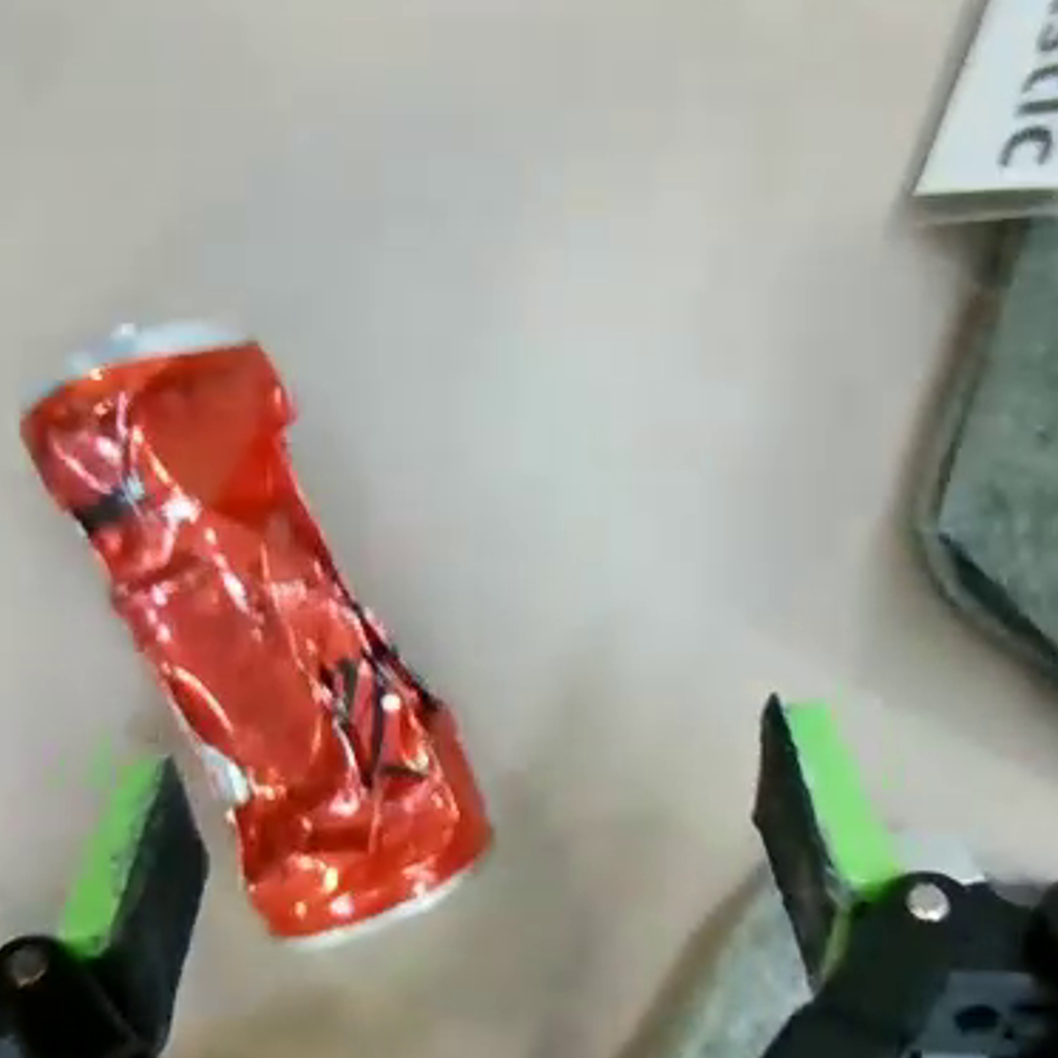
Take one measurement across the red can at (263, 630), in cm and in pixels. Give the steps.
Physical size ≈ 12.4 cm
Edge pixels: (117, 334), (402, 912)
Apparent size = √((402 - 117)² + (912 - 334)²) = 644 px
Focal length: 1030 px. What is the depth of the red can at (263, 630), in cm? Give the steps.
Distance = focal length × physical size / apparent size = 1030 × 12.4 / 644 = 19.8 cm
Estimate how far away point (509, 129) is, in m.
0.244
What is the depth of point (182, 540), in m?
0.196
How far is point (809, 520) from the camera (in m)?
0.244
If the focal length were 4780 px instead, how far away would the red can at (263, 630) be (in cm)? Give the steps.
Distance = focal length × physical size / apparent size = 4780 × 12.4 / 644 = 92.0 cm
